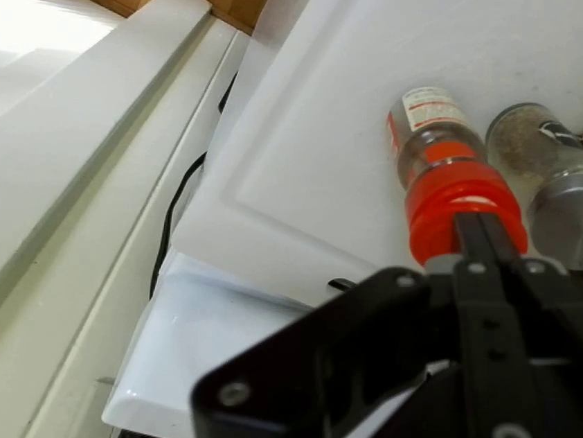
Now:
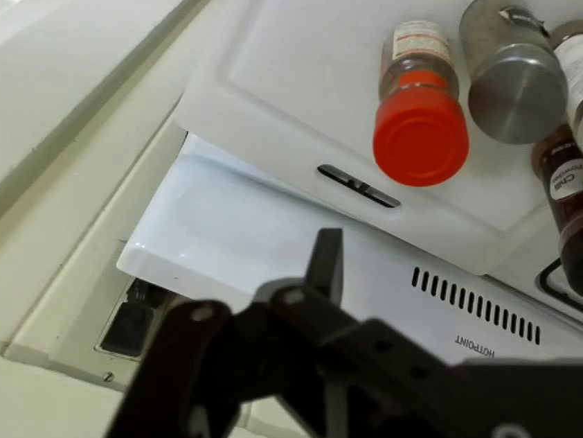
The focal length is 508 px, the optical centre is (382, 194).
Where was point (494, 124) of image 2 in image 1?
[563, 254]
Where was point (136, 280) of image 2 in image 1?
[124, 432]
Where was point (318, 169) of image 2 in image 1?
[329, 283]
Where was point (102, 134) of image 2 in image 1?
[66, 250]
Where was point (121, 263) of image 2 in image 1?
[107, 416]
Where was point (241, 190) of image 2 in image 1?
[240, 311]
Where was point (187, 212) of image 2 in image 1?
[183, 344]
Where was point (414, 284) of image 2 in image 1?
hidden
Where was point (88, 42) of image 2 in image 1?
[46, 147]
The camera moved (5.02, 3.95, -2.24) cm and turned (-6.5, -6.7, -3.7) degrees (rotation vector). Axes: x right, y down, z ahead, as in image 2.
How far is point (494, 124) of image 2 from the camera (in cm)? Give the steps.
Same point in image 1: (563, 254)
Lens distortion: small
Corrected for the turn = (563, 254) rotated by (6.5, 6.7, 3.7) degrees = (629, 212)
Disparity in x = 629 − 494 = 135 px
Pixels from centre = 629 − 382 = 247 px
Depth = (focal length × move right − pixels from centre × move ahead) ÷ disparity = (508 × 5.02 − 247 × (-2.24)) ÷ 135 = (2550.16 − (-553.28)) ÷ 135 = 3103.44 ÷ 135 = 23.0 cm
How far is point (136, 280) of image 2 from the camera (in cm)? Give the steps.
Same point in image 1: (124, 432)
Lens distortion: small
Corrected for the turn = (124, 432) rotated by (6.5, 6.7, 3.7) degrees = (192, 342)
Disparity in y = 342 − 280 = 62 px
Pixels from centre = 342 − 194 = 148 px
Depth = (focal length × move down − pixels from centre × move ahead) ÷ disparity = (508 × 3.95 − 148 × (-2.24)) ÷ 62 = (2006.6 − (-331.52)) ÷ 62 = 2338.12 ÷ 62 = 37.7 cm
